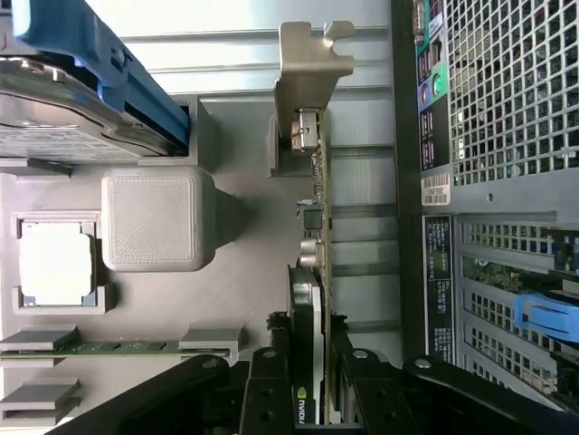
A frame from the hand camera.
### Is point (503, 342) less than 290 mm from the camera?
Yes

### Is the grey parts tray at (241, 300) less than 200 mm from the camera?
No

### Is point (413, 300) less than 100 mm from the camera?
No

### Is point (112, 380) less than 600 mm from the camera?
Yes

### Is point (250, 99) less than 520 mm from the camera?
Yes

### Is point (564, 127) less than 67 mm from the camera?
No

